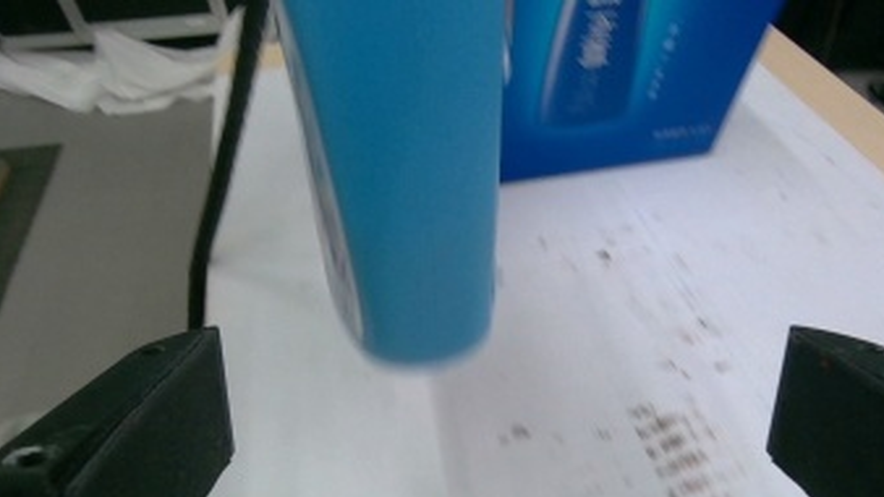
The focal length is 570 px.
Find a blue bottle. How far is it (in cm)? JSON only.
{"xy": [391, 58], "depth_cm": 9.1}
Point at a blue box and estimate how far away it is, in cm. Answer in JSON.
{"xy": [626, 69], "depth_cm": 36.7}
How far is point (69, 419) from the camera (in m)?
0.065
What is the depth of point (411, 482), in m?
0.283
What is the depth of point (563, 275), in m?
0.367
